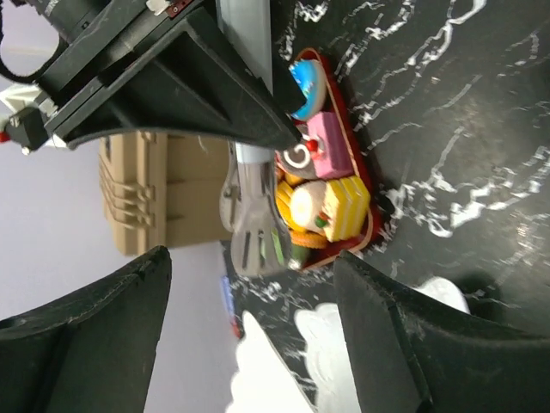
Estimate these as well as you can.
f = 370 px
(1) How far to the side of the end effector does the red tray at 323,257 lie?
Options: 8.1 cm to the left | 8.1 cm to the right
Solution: 8.1 cm to the right
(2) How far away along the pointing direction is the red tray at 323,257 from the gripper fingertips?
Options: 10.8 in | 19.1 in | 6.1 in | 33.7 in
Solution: 6.1 in
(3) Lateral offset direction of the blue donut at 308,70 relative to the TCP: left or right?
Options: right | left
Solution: right
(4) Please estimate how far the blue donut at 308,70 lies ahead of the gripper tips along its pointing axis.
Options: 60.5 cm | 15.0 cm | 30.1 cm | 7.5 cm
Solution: 30.1 cm
